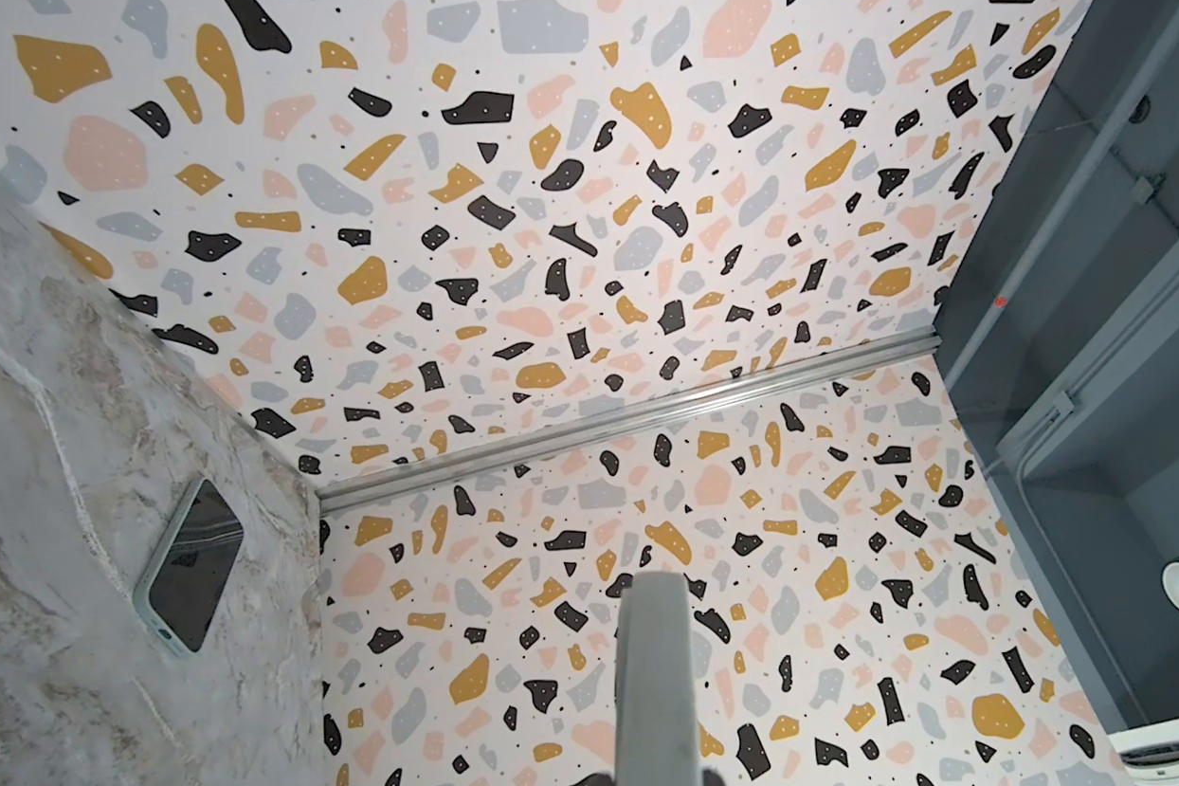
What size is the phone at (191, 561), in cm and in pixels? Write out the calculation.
Actual size ≈ 14.1 cm
Edges: (159, 639), (220, 494)
Size in the image = sqrt((220 - 159)^2 + (639 - 494)^2) = 157 px
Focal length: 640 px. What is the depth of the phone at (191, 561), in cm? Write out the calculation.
Distance = focal length * actual size / size in the image = 640 * 14.1 / 157 = 57.5 cm
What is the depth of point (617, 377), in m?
0.89
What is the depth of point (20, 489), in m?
0.41
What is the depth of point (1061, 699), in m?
0.84
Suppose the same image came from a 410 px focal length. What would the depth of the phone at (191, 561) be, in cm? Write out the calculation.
Distance = focal length * actual size / size in the image = 410 * 14.1 / 157 = 36.8 cm
